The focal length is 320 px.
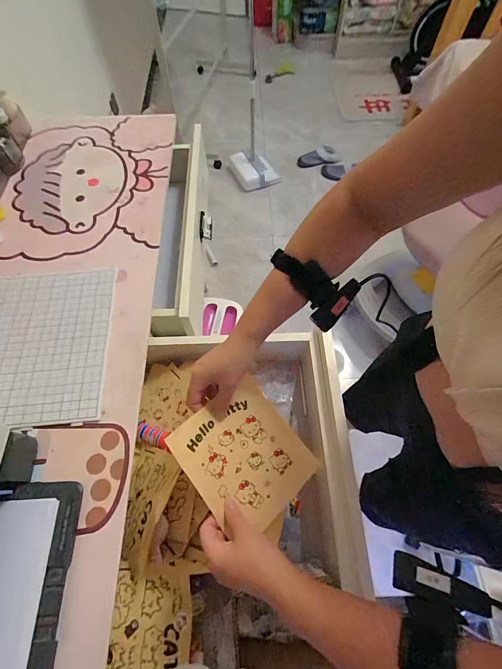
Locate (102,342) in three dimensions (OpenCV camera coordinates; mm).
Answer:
(-246, 13, 526)

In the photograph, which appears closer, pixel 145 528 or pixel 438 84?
pixel 145 528

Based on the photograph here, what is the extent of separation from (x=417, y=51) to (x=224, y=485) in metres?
2.646

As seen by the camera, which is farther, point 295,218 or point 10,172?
point 295,218

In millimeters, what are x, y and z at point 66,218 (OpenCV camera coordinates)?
(-383, -240, 658)

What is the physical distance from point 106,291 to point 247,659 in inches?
23.34

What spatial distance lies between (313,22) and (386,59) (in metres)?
0.544

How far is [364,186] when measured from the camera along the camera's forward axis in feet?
1.089

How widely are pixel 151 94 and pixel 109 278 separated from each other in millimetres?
2007

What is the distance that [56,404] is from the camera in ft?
1.574

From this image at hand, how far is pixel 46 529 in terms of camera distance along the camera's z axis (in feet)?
1.296

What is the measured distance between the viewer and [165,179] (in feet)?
2.303

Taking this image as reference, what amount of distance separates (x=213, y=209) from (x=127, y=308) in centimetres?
117.7

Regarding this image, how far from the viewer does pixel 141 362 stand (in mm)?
522

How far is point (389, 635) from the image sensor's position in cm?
24.8

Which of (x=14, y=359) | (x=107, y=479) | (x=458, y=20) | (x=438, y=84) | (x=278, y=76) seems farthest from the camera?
(x=278, y=76)

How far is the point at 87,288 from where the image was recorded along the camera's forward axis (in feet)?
1.868

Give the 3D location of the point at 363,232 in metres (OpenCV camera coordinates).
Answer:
(0.123, -0.112, 0.348)

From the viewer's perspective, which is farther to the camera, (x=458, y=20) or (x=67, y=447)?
(x=458, y=20)

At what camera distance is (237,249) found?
158.1 cm

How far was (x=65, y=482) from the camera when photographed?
430mm

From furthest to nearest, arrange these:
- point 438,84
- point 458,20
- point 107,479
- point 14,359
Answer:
1. point 438,84
2. point 458,20
3. point 14,359
4. point 107,479

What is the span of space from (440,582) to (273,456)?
20.5 centimetres
